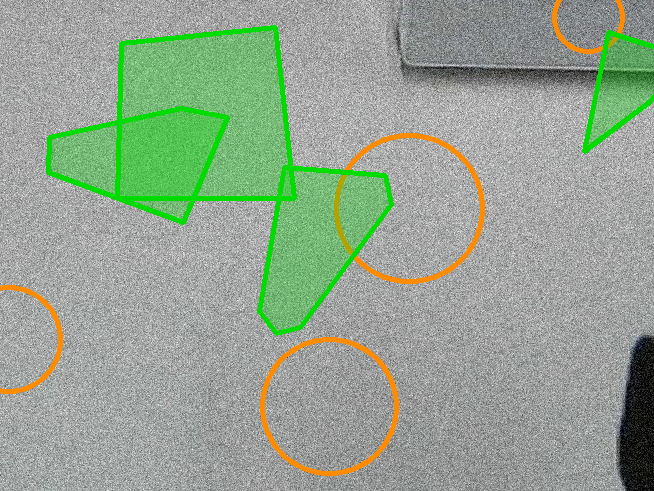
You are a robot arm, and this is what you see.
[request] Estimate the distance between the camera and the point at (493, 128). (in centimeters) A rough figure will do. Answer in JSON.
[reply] {"answer_cm": 53}
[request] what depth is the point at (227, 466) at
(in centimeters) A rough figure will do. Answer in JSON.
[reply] {"answer_cm": 39}
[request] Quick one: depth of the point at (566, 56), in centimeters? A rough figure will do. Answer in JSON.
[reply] {"answer_cm": 54}
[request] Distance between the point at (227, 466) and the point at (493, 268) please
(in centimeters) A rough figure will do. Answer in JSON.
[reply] {"answer_cm": 17}
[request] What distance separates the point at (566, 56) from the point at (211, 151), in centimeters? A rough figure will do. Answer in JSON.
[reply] {"answer_cm": 22}
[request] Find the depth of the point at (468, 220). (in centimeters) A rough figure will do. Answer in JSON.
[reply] {"answer_cm": 49}
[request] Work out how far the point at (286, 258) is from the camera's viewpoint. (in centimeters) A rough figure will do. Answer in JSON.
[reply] {"answer_cm": 47}
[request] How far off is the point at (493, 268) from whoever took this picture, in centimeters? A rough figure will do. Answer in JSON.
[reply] {"answer_cm": 47}
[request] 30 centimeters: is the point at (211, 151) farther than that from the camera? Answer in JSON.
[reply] {"answer": true}
